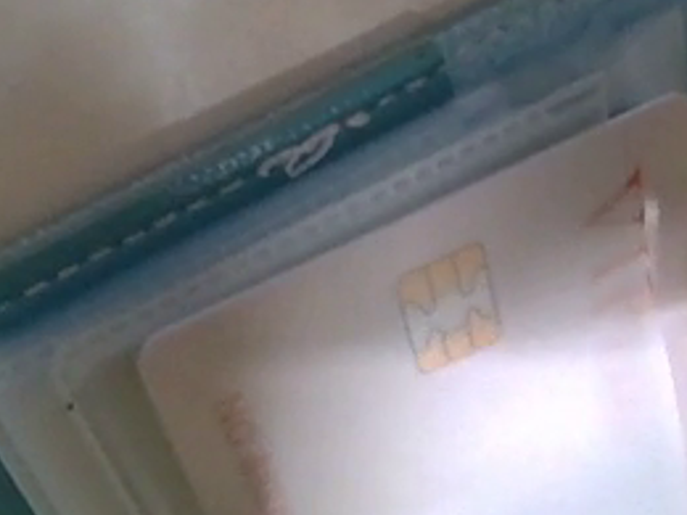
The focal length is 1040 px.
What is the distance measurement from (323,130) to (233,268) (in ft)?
0.05

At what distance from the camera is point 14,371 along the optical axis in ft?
0.27

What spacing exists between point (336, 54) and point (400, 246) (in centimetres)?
1.8

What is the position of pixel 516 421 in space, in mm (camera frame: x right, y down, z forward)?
(17, 16, 103)

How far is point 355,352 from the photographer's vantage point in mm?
93

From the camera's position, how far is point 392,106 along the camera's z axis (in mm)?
91

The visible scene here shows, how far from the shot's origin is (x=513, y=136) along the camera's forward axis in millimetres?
92

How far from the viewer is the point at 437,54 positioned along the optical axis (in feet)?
0.30

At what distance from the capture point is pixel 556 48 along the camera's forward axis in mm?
94

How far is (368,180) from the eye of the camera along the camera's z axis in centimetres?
9.0

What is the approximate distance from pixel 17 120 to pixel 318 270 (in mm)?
28

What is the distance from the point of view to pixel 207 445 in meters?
0.09

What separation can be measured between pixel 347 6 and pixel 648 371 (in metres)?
0.05

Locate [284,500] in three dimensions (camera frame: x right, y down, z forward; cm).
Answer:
(-0.6, 2.2, 9.7)

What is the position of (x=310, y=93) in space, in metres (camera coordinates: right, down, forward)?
(-0.003, -0.014, 0.089)

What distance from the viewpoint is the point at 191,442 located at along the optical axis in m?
0.09

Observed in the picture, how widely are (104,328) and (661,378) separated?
0.06 meters
